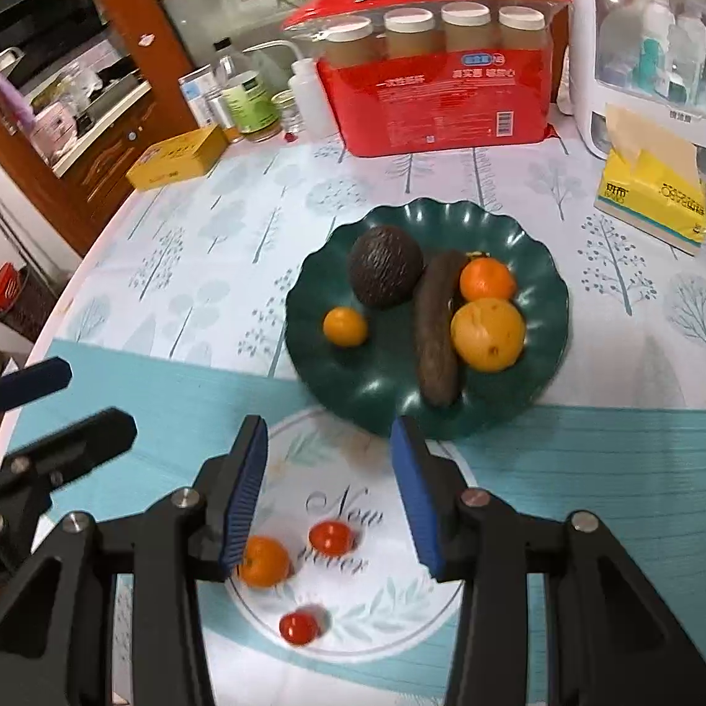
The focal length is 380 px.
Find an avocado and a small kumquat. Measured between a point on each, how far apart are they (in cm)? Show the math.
Avocado: at (385, 266), depth ≈ 29.0 cm
Small kumquat: at (345, 327), depth ≈ 30.0 cm
Offset in the image plane ≈ 5.7 cm
Depth offset = 30.0 − 29.0 = 1.0 cm
Straight-line distance = √(offset in the image plane² + depth offset²) = √(5.7² + 1.0²) = 5.8 cm
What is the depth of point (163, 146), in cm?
61.6
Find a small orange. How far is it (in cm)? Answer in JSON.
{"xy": [264, 562], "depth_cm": 21.3}
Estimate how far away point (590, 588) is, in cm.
4.5
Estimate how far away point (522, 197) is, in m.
0.361
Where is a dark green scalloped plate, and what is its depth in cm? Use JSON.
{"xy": [538, 382], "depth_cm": 23.3}
